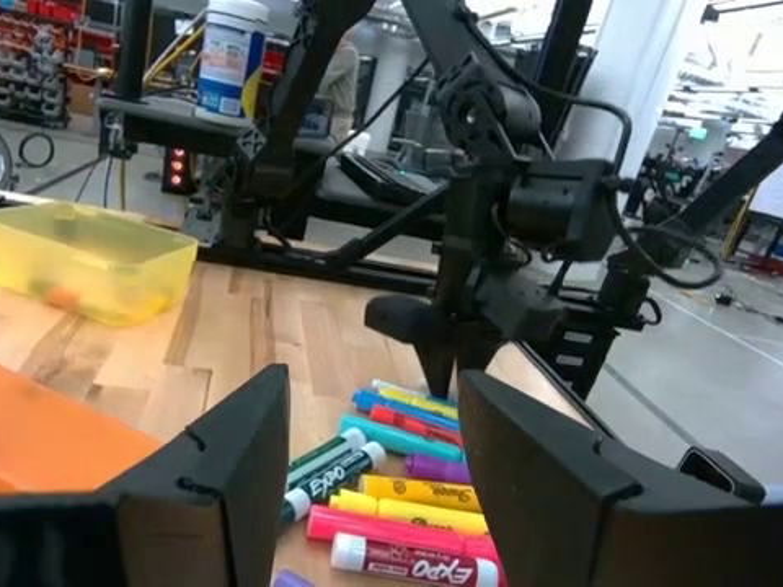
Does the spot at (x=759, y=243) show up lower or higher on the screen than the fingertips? higher
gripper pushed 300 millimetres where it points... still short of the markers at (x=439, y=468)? no
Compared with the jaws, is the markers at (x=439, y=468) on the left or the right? right
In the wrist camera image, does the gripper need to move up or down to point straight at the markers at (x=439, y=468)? down
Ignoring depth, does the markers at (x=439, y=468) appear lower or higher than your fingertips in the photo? lower
